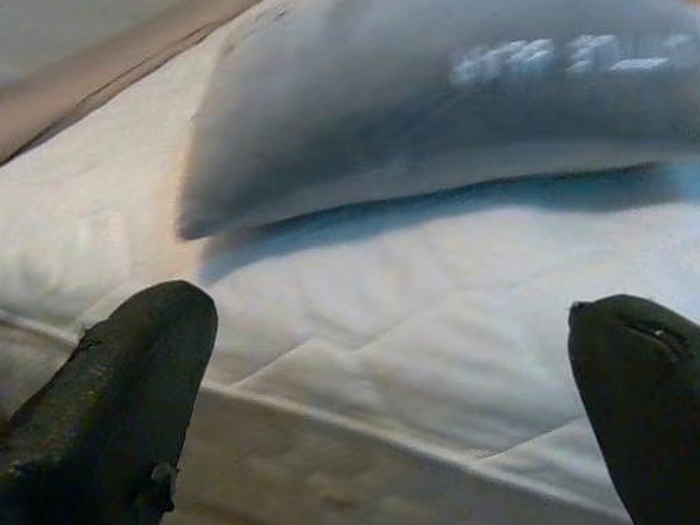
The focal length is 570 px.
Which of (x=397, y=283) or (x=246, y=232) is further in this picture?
(x=246, y=232)

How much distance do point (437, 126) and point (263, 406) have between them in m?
0.253

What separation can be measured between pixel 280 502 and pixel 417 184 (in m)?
0.350

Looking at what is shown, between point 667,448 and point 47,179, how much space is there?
0.737m

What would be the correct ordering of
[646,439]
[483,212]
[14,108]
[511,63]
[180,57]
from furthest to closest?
[180,57] > [14,108] > [483,212] > [511,63] > [646,439]

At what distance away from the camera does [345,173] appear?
419mm

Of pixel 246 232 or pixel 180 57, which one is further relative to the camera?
pixel 180 57

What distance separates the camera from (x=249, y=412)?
1.535 feet

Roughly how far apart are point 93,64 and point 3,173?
244mm

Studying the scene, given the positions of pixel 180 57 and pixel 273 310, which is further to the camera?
pixel 180 57

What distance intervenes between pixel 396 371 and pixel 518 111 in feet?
0.636

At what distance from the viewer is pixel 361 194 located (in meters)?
0.437

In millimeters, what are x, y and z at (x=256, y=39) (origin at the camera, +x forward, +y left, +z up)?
(453, 74, 176)

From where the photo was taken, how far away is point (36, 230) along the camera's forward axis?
1.941 feet

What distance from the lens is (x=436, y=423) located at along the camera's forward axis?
15.19 inches

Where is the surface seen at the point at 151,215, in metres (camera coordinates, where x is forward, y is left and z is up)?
(0.557, 0.195, 0.046)

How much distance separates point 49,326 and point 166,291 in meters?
0.524

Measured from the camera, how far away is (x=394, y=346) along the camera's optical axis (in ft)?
1.308

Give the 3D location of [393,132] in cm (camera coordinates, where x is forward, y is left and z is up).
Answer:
(39.7, -3.0, 9.0)

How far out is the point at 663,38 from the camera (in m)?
0.362

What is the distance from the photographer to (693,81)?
0.358 m

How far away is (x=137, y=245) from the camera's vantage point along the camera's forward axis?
0.530m

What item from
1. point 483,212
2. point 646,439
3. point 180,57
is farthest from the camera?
point 180,57
